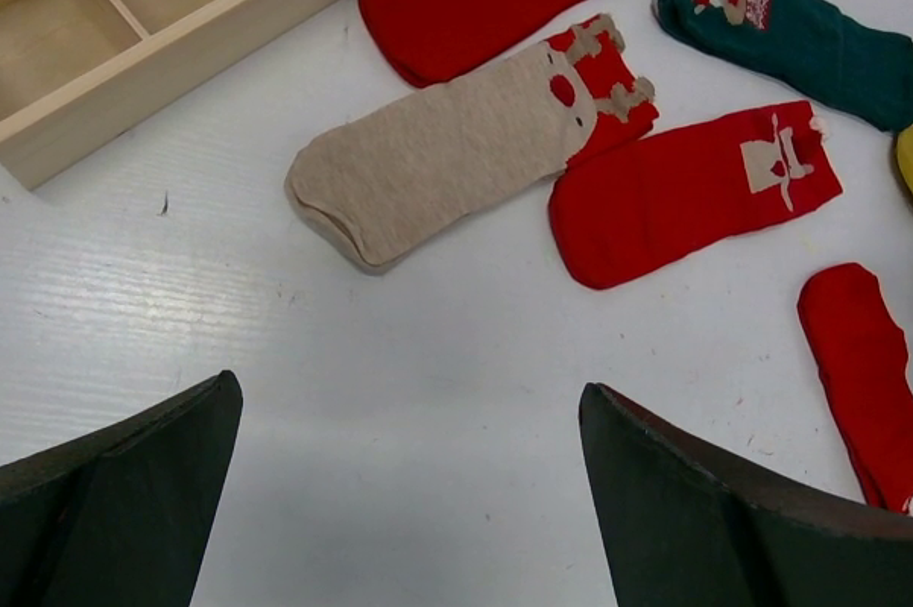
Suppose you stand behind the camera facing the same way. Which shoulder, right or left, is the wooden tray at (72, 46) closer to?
left
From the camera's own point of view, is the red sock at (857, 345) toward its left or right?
right
